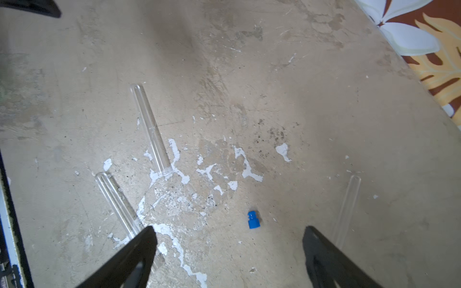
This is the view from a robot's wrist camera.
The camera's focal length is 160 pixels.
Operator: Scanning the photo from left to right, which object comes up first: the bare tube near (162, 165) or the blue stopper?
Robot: the bare tube
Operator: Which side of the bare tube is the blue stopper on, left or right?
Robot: right
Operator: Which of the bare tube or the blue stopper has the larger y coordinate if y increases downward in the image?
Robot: the blue stopper
